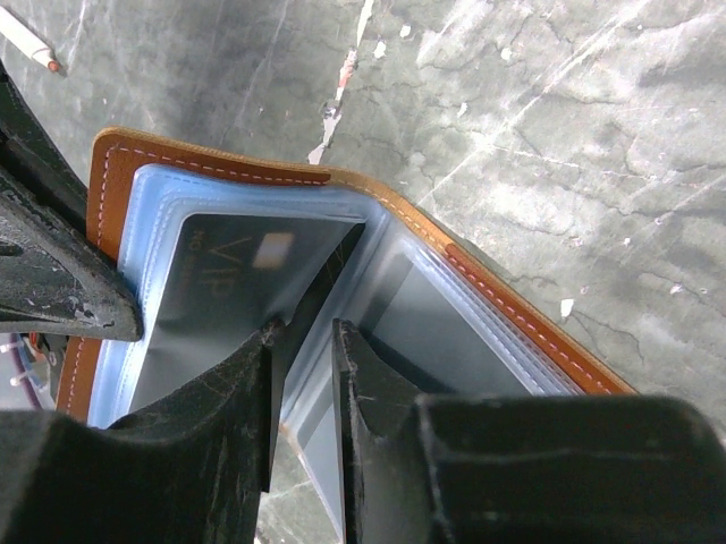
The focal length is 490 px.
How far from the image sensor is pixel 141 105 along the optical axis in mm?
218

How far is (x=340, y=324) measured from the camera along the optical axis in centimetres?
13.6

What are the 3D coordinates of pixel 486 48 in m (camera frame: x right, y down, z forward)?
(0.028, -0.052, 0.116)

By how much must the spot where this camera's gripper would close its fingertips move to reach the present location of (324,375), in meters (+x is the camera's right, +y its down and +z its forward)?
(0.004, 0.017, 0.016)

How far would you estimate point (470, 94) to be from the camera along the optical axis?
12.0cm

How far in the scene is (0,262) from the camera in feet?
0.391

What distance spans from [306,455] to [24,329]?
10.2 cm

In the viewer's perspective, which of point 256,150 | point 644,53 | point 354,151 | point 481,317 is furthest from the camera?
point 256,150

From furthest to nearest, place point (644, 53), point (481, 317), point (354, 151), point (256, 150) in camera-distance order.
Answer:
point (256, 150) → point (354, 151) → point (481, 317) → point (644, 53)

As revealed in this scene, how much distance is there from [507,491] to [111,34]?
0.873 feet

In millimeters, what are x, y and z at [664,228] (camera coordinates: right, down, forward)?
(59, -9, 100)

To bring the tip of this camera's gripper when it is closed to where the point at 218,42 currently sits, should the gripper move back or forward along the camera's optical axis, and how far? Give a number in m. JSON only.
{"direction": "forward", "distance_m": 0.028}

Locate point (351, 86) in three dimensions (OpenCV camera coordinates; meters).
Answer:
(-0.004, -0.054, 0.142)

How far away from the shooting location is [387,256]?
14.0 centimetres

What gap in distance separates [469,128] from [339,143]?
0.042 meters

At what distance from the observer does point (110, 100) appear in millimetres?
237

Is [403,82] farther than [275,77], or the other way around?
[275,77]

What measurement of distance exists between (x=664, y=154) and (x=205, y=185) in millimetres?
96

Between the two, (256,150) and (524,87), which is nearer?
(524,87)

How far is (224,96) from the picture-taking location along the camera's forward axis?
179mm

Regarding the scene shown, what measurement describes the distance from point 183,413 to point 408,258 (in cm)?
7.6

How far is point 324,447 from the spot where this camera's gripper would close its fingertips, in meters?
0.048

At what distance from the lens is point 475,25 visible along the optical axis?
116 mm

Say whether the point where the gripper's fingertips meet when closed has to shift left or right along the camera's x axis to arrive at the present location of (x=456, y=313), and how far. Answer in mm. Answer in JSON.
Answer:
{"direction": "right", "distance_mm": 40}

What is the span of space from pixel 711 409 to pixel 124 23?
0.255 meters

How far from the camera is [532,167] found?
0.373 ft
